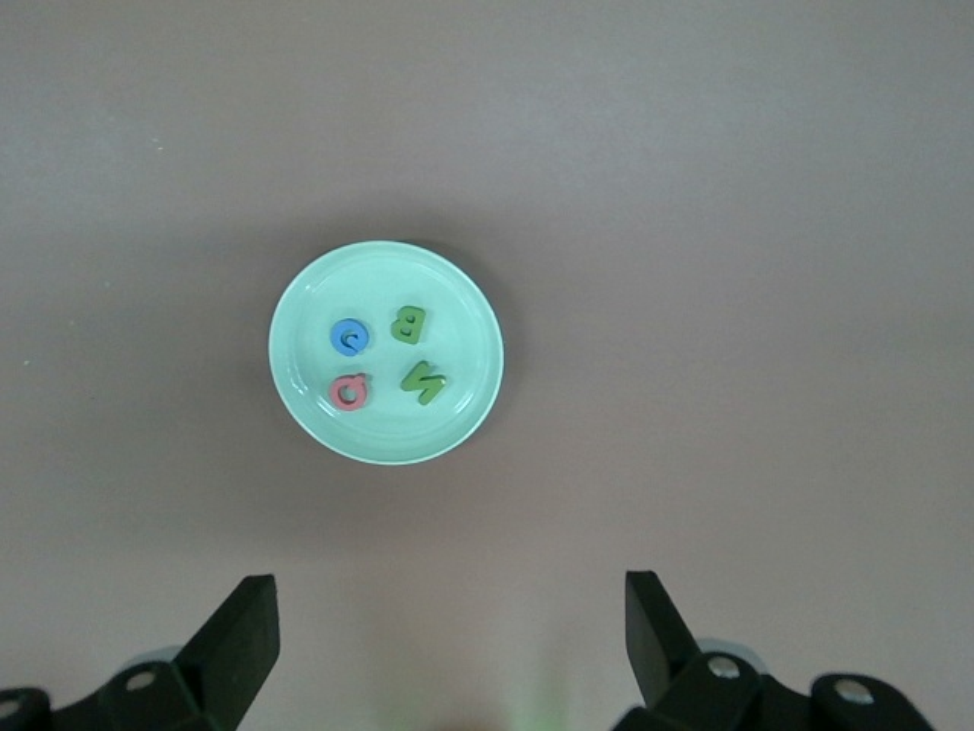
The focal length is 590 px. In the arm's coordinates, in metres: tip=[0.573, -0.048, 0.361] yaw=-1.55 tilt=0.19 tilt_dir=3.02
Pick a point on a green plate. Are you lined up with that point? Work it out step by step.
Green plate: at (387, 346)
Going straight down, the gripper lands at: (484, 315)
Error right in the picture: about -0.085 m
Error up in the picture: about -0.031 m
Picture right, in the arm's axes = (cos(yaw), sin(yaw)) = (cos(-1.55), sin(-1.55)) = (0.021, -1.000)
Picture up, in the arm's axes = (-sin(yaw), cos(yaw)) = (1.000, 0.021)
Move = error right * picture right + error up * picture up = -0.085 * (0.021, -1.000) + (-0.031) * (1.000, 0.021) = (-0.033, 0.084) m
New position = tip + move = (0.573, -0.048) + (-0.033, 0.084) = (0.540, 0.036) m
Length of the move = sqrt((-0.033)^2 + 0.084^2) = 0.090 m
Lined up (within 0.02 m)? 0.090 >= 0.02, so no
